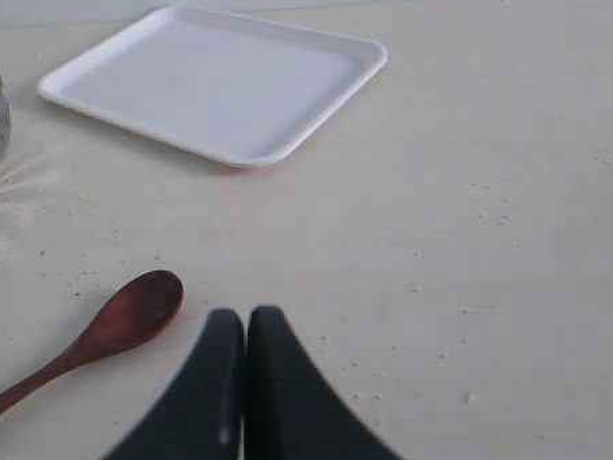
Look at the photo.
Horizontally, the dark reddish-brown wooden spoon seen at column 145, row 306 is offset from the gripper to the left.
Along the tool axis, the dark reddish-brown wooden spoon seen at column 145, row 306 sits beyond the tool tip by 0.215 metres.
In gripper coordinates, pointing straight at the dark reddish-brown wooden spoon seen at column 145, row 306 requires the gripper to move down.
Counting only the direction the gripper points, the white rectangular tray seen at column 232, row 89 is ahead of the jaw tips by 0.439 metres.
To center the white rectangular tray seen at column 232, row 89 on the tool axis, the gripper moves 0.008 metres left and 0.052 metres down.
